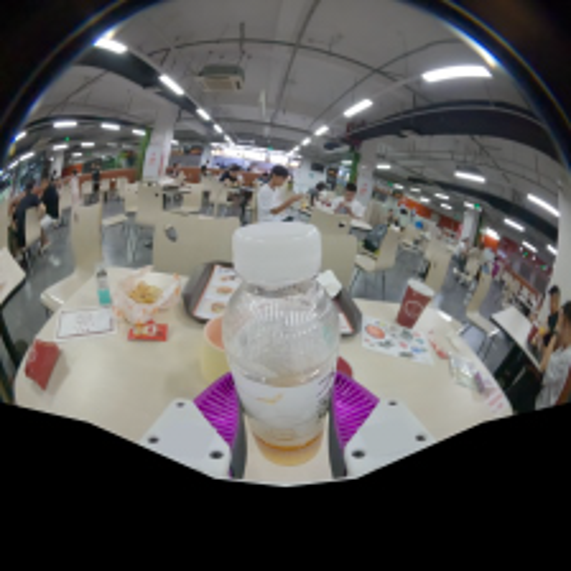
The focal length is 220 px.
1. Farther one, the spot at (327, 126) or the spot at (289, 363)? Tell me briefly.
The spot at (327, 126) lies farther out.
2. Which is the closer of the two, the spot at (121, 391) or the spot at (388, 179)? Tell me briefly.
It looks like the spot at (121, 391) is nearer.
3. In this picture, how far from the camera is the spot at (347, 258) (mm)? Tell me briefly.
964 mm.
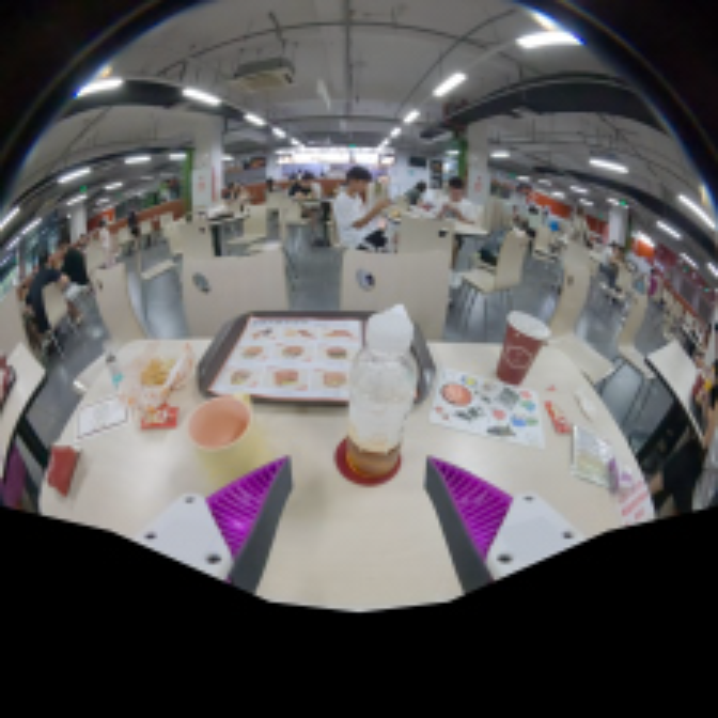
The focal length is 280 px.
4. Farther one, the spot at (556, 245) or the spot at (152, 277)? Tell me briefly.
The spot at (556, 245) lies farther out.
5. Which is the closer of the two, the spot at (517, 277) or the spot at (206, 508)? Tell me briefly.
It looks like the spot at (206, 508) is nearer.
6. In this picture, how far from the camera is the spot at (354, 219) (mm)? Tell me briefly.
2335 mm.
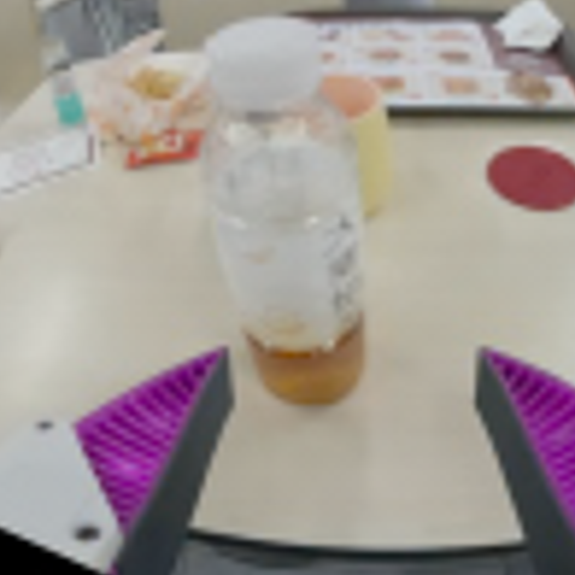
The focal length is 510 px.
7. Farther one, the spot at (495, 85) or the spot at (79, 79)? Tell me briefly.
The spot at (79, 79) lies farther out.
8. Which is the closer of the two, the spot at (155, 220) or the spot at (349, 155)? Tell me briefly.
It looks like the spot at (349, 155) is nearer.
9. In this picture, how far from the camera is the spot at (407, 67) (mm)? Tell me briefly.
543 mm.
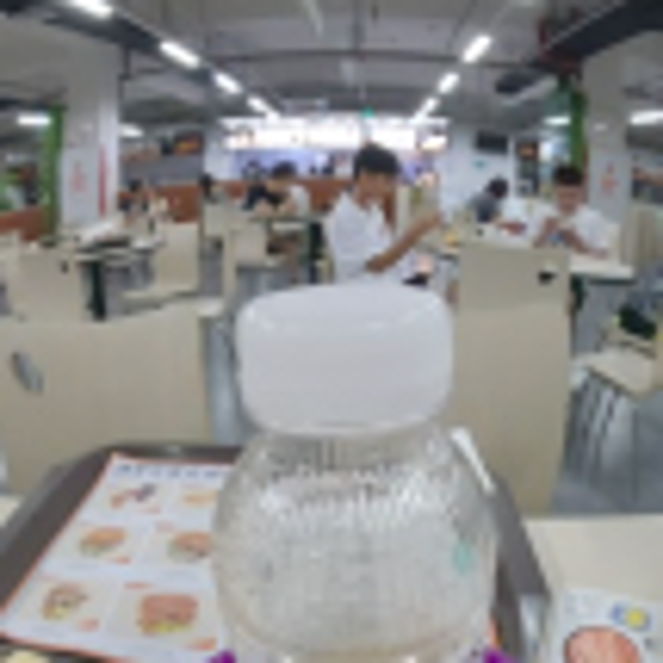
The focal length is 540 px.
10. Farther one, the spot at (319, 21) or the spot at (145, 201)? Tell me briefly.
The spot at (145, 201) lies farther out.
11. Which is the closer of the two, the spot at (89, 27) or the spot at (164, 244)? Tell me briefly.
It looks like the spot at (164, 244) is nearer.
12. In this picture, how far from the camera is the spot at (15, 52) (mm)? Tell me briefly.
5118 mm.
